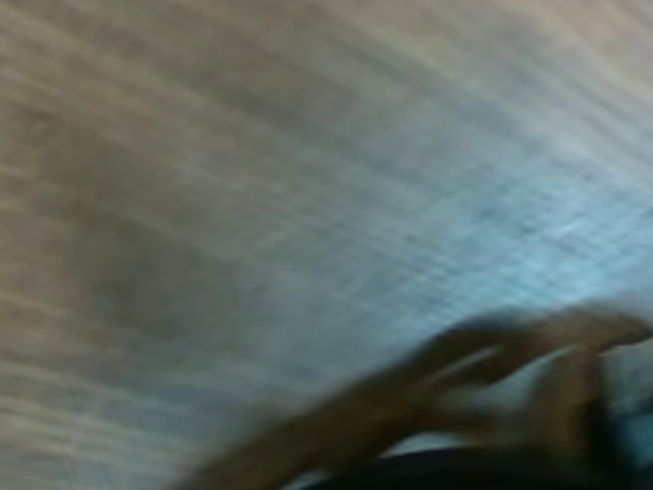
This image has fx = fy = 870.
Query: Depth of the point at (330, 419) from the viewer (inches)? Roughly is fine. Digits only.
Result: 5
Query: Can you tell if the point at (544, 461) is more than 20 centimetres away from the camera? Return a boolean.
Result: false
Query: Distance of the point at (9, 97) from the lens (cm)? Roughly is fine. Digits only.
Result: 10
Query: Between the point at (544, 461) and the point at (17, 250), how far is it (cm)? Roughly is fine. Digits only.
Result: 9
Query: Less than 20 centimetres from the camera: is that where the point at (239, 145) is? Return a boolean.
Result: true
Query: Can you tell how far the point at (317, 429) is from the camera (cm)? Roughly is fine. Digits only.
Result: 13
